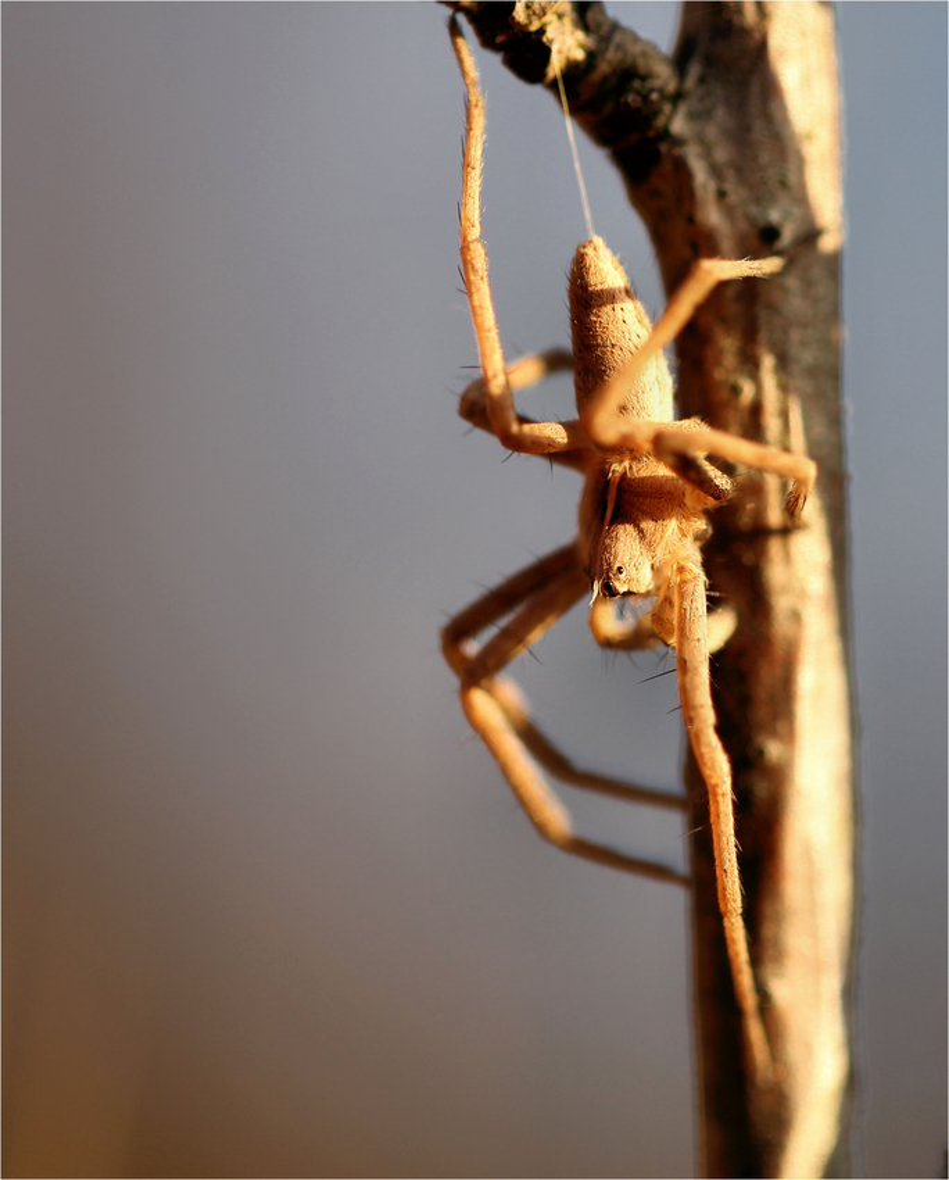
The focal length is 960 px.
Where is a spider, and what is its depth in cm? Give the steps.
Location: (609, 542)
Endpoints: (451, 17), (759, 1075)
Apparent span = sqrt((759 - 451)^2 + (1075 - 17)^2) = 1102 px
Actual span ≈ 3.4 cm
Depth = focal length * actual span / apparent span = 960 * 3.4 / 1102 = 3.0 cm
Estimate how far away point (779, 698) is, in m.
0.03
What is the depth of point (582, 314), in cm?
2.9
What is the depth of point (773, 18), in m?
0.03
